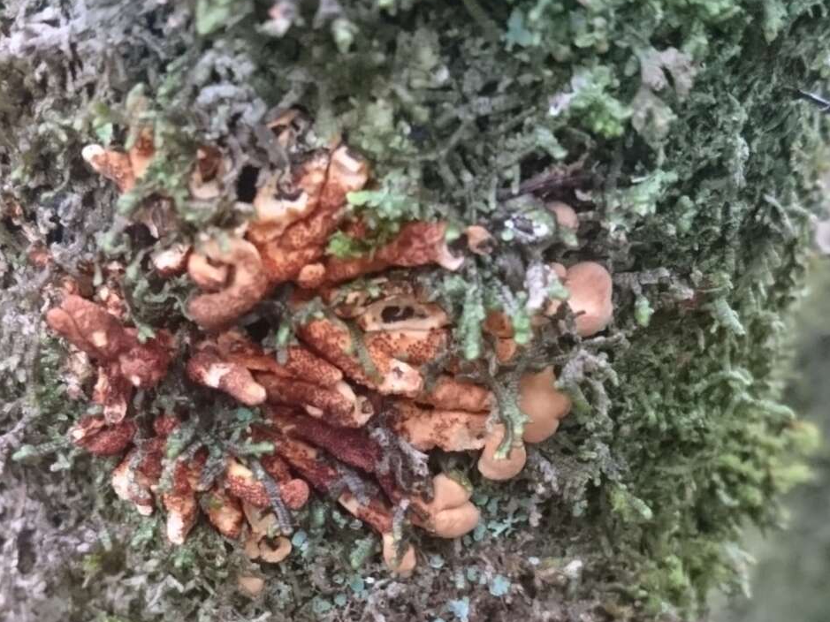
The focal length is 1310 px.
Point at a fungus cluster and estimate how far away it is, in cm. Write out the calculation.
Position in the image: (313, 366)
Edges: (52, 328), (569, 398)
Apparent size = sqrt((569 - 52)^2 + (398 - 328)^2) = 522 px
True size ≈ 7.3 cm
Depth = focal length * true size / apparent size = 1310 * 7.3 / 522 = 18.3 cm
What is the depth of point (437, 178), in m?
0.175
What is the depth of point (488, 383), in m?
0.183
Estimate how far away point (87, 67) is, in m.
0.178
